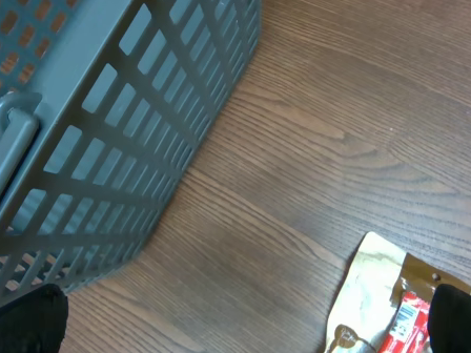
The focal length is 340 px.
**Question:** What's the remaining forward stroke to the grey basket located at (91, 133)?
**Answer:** It's 11 cm.

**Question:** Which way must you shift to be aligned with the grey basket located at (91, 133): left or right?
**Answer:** The grey basket located at (91, 133)? left.

